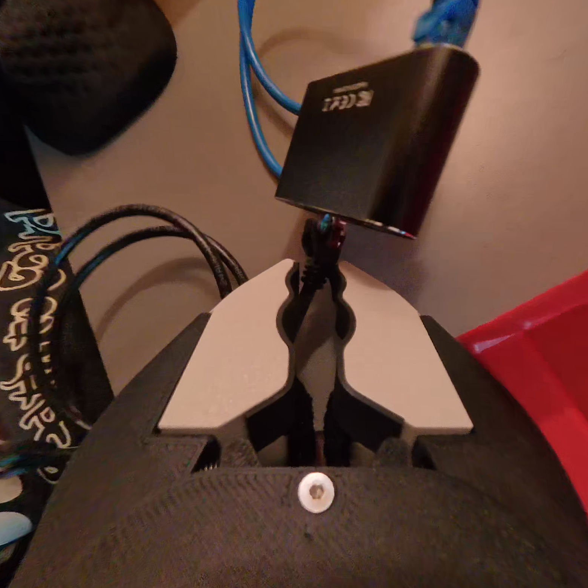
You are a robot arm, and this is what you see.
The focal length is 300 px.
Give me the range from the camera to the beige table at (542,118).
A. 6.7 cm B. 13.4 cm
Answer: B
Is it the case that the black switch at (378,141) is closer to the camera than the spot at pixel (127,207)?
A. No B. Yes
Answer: B
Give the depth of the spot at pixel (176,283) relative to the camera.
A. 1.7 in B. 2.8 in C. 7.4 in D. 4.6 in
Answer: C
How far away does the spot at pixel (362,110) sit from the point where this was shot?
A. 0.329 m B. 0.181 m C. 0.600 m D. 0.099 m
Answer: D
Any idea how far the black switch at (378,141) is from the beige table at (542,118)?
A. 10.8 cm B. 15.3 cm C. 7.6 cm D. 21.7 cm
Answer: A
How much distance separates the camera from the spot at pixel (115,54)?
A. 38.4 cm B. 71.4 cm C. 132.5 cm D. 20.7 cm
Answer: D
